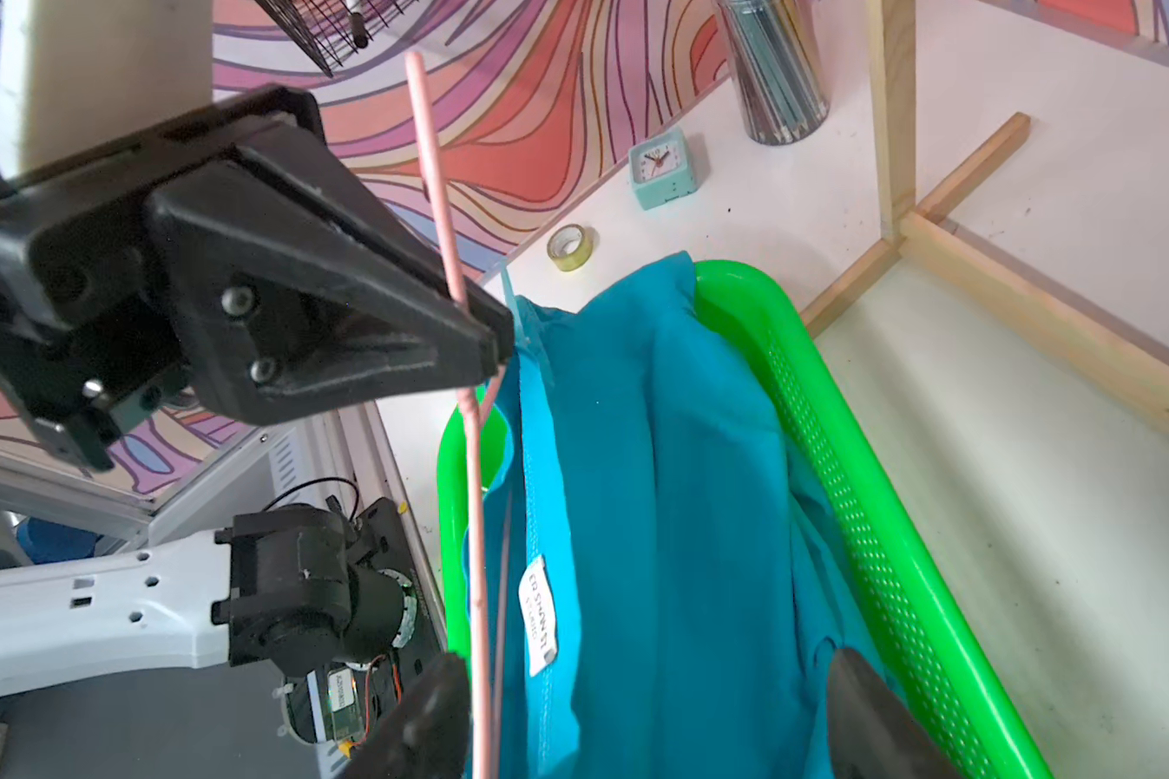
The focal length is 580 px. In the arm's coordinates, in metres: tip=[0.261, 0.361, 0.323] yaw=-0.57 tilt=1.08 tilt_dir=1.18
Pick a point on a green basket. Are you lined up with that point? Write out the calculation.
Green basket: pixel (930, 648)
Where the gripper would land if lowered straight down: (828, 744)
Error right in the image ≈ 0.059 m
Error up in the image ≈ 0.034 m
Image right, in the arm's axes = (cos(yaw), sin(yaw)) = (cos(-0.57), sin(-0.57)) = (0.842, -0.540)
Image up, in the arm's axes = (-sin(yaw), cos(yaw)) = (0.540, 0.842)
Move = error right × image right + error up × image up = 0.059 × (0.842, -0.540) + 0.034 × (0.540, 0.842) = (0.068, -0.003) m
Goal = tip + move = (0.261, 0.361) + (0.068, -0.003) = (0.329, 0.358) m
Distance to move = √(0.068² + (-0.003)²) = 0.068 m
Lined up (within 0.02 m)? 0.068 ≥ 0.02, so no
